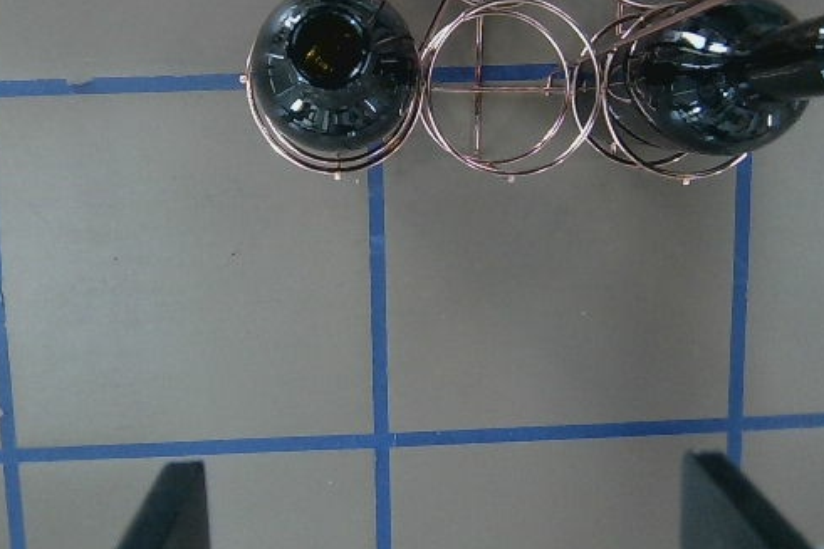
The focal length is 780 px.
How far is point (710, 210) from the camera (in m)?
0.503
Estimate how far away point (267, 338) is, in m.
0.504
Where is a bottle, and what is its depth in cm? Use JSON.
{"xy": [334, 67], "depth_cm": 23.4}
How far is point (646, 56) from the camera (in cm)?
35.1
